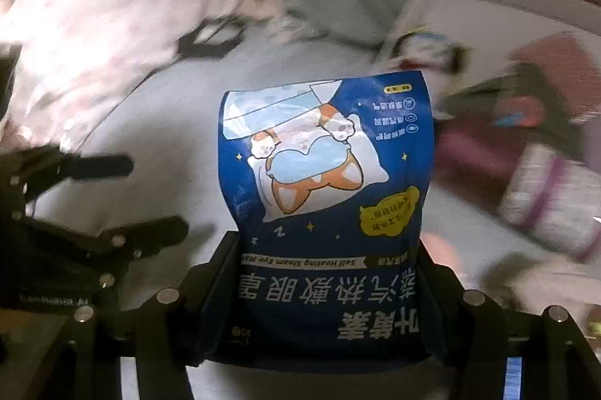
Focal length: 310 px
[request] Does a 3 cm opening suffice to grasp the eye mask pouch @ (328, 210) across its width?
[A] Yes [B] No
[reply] [B]
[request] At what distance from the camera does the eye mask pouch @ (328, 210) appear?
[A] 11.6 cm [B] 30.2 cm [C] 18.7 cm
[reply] [A]
